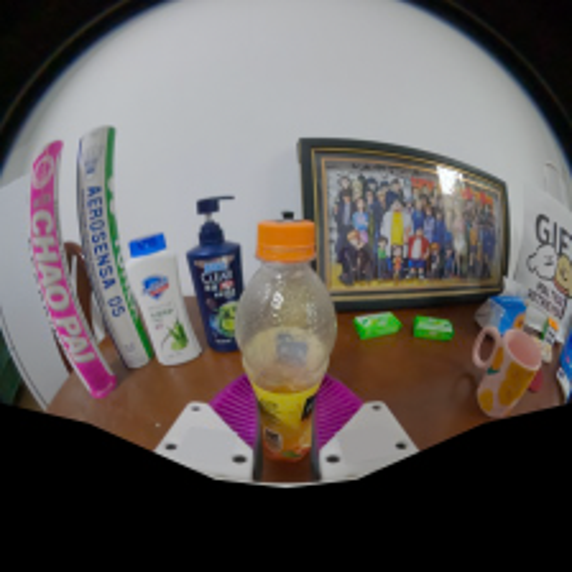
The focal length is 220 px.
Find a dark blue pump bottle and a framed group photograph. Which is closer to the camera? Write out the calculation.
Dark blue pump bottle: at (215, 277), depth ≈ 29.6 cm
Framed group photograph: at (402, 220), depth ≈ 40.7 cm
Depths: 29.6 < 40.7
Answer: dark blue pump bottle
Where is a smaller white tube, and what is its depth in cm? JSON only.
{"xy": [164, 300], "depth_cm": 28.1}
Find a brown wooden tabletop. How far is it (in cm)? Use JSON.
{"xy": [422, 371], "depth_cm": 27.4}
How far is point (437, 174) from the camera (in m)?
0.377
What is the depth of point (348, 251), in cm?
42.9
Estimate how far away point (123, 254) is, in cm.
54.3
